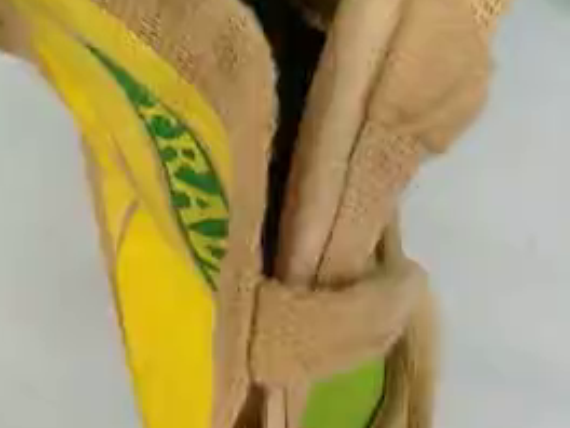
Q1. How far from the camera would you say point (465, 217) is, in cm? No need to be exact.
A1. Roughly 52 centimetres

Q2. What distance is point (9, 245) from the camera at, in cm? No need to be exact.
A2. Roughly 48 centimetres

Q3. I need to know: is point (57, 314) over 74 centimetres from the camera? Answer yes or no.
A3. No

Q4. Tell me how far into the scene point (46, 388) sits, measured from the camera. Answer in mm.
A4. Roughly 477 millimetres

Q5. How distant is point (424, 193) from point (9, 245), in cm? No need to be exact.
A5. Roughly 39 centimetres

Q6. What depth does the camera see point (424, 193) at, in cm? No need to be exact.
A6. Roughly 52 centimetres

